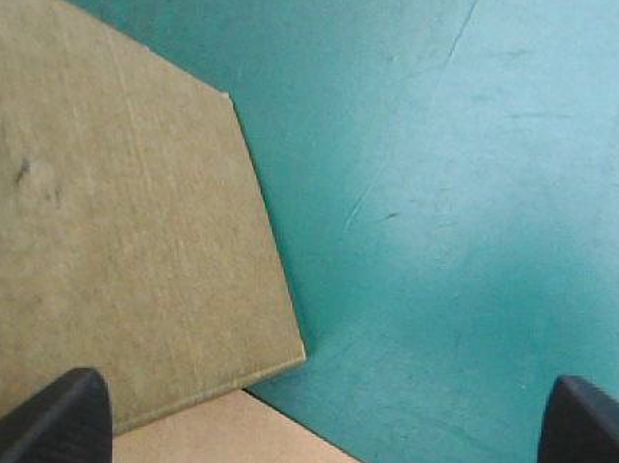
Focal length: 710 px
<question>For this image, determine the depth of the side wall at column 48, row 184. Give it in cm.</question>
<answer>14.6 centimeters</answer>
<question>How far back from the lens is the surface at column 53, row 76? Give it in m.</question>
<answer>0.159 meters</answer>
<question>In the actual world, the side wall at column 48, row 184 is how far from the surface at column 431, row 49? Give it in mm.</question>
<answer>147 millimeters</answer>
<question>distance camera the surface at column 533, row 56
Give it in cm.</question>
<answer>23.4 centimeters</answer>
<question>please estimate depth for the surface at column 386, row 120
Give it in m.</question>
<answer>0.249 meters</answer>
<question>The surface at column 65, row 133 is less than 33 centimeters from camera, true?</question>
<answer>Yes</answer>
